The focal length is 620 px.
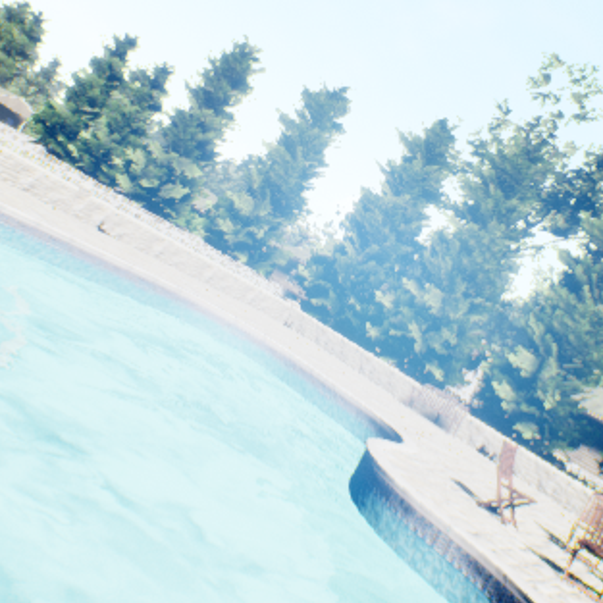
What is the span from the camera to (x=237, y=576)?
1018cm

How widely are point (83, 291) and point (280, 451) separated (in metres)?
6.04

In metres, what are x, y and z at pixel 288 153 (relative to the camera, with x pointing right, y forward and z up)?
(-0.64, 30.43, 7.61)

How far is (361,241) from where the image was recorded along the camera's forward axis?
29377 mm

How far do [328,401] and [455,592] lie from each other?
8.00 m

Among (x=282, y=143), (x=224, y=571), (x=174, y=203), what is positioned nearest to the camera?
(x=224, y=571)

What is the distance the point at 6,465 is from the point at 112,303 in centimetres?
635

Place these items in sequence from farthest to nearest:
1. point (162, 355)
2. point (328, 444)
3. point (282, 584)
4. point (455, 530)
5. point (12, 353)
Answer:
point (162, 355)
point (328, 444)
point (12, 353)
point (282, 584)
point (455, 530)

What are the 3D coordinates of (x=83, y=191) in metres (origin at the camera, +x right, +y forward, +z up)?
(-6.49, 18.83, 3.44)

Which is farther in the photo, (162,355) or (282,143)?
(282,143)

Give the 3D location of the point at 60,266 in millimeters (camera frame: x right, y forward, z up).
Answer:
(-5228, 14086, 895)

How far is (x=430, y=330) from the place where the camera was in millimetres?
25258

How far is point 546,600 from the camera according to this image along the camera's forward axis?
23.5 feet

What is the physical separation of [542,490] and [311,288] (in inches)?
514

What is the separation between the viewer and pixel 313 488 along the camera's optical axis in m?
15.2

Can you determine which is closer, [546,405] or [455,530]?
[455,530]

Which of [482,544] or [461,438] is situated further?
[461,438]

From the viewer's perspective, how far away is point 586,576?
10.2 meters

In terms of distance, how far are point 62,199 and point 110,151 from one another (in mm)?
26306

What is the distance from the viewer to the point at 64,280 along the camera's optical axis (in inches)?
563

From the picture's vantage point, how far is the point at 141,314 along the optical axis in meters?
16.1

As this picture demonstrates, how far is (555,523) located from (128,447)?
9315 millimetres

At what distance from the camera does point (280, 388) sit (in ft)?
54.7
